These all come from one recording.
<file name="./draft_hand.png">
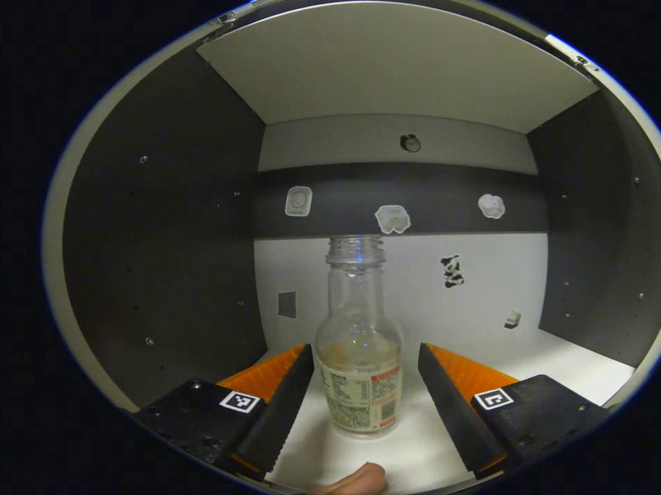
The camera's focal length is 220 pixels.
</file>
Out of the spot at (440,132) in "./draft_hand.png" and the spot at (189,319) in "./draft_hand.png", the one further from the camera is the spot at (440,132) in "./draft_hand.png".
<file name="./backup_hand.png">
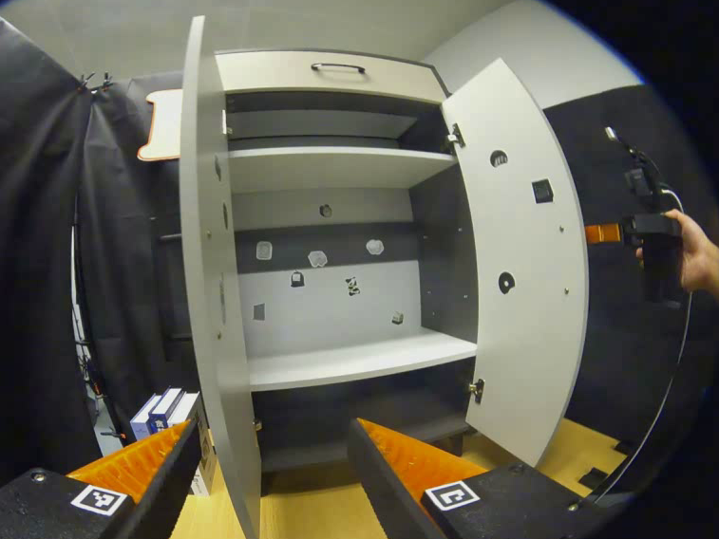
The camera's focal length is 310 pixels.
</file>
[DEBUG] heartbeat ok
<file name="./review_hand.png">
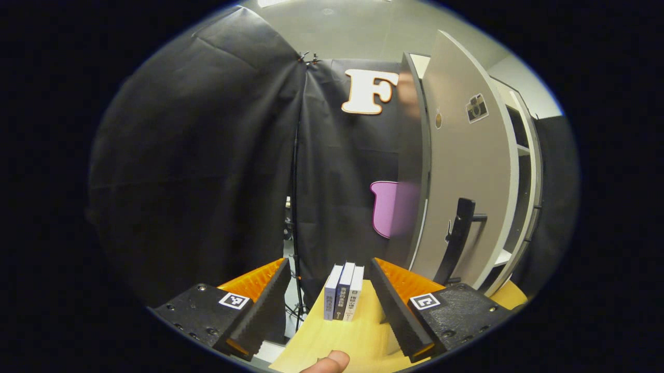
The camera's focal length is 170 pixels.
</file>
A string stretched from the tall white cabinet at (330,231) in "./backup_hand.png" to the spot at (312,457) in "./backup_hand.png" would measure 0.591 meters.
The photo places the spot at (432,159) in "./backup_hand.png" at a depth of 0.597 meters.
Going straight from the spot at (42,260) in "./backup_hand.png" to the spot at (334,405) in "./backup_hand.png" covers 0.851 meters.
